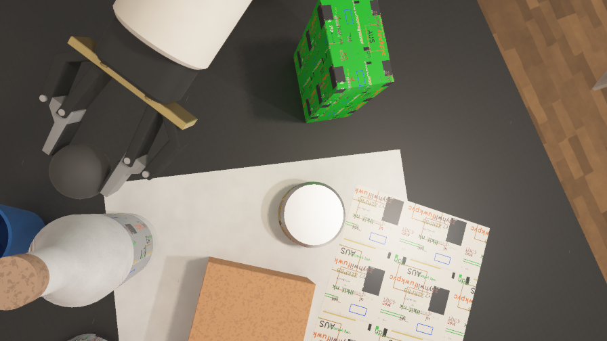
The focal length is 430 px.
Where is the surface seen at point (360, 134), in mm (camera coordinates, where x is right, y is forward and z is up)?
(80, 609, 50)

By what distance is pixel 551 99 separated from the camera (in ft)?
5.548

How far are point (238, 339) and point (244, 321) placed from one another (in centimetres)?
2.2

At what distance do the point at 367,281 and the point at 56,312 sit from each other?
391 mm

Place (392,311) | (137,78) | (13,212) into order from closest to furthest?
(137,78), (13,212), (392,311)

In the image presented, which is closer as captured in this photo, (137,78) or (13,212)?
(137,78)

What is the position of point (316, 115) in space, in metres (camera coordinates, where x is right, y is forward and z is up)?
(0.017, 0.551, 0.070)

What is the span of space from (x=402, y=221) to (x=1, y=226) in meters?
0.505

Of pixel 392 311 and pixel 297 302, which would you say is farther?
pixel 392 311

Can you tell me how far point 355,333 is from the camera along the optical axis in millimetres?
581

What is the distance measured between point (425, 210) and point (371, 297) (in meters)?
0.143

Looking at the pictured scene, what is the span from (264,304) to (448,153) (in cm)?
33.7

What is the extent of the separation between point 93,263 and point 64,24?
14.59 inches

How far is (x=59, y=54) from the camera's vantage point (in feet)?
0.912

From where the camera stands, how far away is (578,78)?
5.653ft

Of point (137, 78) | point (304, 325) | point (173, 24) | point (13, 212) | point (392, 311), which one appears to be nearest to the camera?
point (173, 24)

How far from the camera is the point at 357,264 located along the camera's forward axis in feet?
1.937

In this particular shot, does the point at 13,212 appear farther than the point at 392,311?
No

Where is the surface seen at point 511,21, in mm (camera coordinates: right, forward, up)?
(811, 1691, 584)

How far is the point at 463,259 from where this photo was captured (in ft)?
2.030

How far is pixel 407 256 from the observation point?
1.982 feet

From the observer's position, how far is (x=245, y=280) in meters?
0.505

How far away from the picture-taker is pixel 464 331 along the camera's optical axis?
23.98 inches
